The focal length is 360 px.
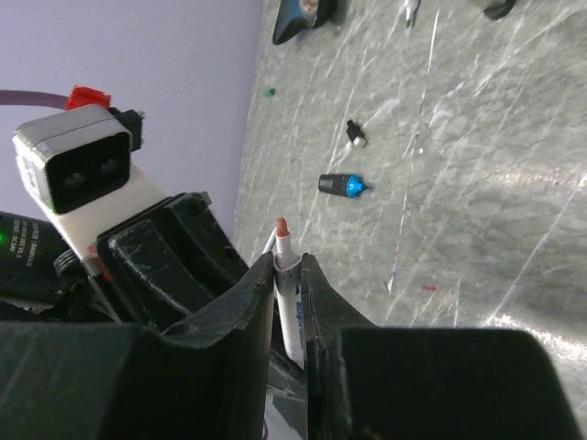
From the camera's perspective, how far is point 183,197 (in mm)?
200

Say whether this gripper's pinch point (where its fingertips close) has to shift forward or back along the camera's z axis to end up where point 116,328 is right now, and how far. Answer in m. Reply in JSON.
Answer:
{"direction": "back", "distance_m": 0.115}

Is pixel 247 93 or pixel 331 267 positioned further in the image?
pixel 247 93

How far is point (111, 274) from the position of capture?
175 mm

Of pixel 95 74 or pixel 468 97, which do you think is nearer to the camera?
pixel 468 97

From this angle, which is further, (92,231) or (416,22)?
(416,22)

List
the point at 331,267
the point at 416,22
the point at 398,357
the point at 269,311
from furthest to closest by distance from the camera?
the point at 331,267 → the point at 416,22 → the point at 269,311 → the point at 398,357

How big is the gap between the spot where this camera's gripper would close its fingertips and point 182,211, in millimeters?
77

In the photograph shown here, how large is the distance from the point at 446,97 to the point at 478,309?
0.189 meters

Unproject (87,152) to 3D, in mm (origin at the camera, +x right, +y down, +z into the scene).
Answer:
(-97, -30, 163)

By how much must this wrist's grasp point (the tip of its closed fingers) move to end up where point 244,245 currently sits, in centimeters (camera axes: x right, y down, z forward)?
(-10.9, 3.6, 58.5)

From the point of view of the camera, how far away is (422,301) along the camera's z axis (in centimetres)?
33.1

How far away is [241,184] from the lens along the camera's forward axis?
78.2 centimetres

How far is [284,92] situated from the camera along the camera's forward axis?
63.2cm

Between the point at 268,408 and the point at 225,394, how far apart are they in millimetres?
583

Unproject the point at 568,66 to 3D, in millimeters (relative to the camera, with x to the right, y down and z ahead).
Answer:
(182, -103, 242)

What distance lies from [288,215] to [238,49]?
442mm

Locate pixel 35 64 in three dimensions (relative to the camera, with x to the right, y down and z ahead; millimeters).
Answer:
(-470, -273, 631)

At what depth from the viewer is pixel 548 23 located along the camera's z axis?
0.256 m

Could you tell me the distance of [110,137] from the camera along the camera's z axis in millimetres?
167

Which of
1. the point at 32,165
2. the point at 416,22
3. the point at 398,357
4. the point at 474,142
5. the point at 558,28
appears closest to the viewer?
the point at 398,357

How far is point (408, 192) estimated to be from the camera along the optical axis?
1.176 ft

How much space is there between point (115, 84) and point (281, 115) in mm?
338

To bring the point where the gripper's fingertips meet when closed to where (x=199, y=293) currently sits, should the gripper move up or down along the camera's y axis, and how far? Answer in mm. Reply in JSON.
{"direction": "down", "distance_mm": 19}

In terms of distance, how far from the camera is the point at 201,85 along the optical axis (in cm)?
76.6

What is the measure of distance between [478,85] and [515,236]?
0.131 meters
